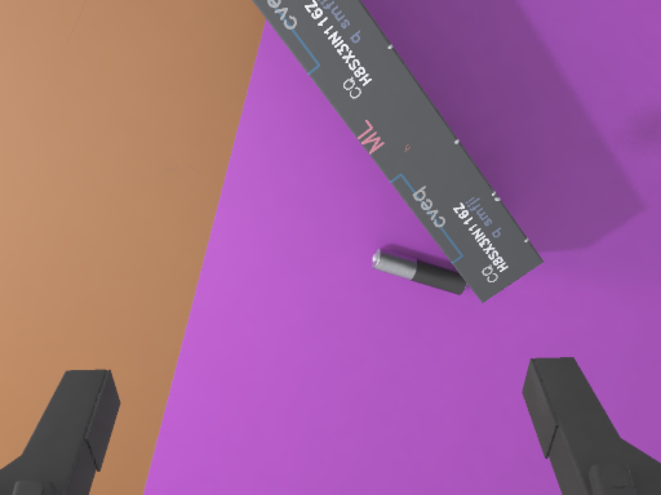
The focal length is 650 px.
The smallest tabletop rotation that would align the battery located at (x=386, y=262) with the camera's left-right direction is 19°.
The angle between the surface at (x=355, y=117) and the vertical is 90°.
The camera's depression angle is 70°.
